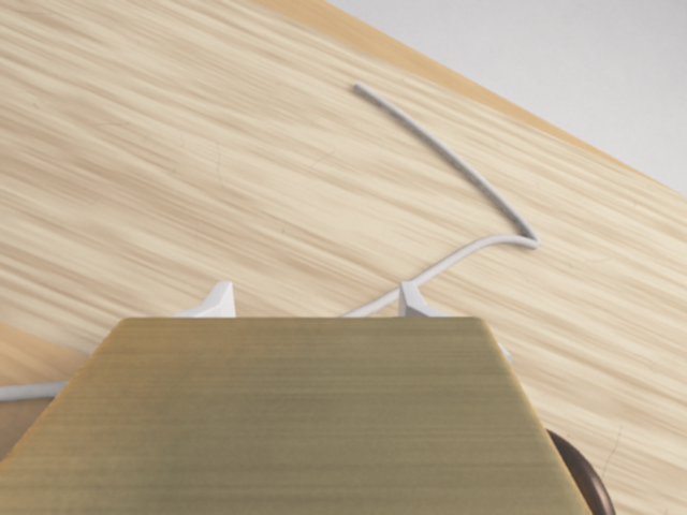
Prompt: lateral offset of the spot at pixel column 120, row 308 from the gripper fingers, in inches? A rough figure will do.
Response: 4 in to the left

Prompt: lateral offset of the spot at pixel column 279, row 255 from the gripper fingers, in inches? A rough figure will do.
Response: 1 in to the left

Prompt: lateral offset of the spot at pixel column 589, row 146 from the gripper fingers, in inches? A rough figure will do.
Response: 7 in to the right

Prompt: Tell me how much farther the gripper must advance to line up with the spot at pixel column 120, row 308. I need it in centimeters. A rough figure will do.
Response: 3 cm

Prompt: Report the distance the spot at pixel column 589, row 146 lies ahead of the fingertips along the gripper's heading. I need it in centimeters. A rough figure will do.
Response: 17 cm

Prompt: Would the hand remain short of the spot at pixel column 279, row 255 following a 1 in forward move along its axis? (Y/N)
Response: Y

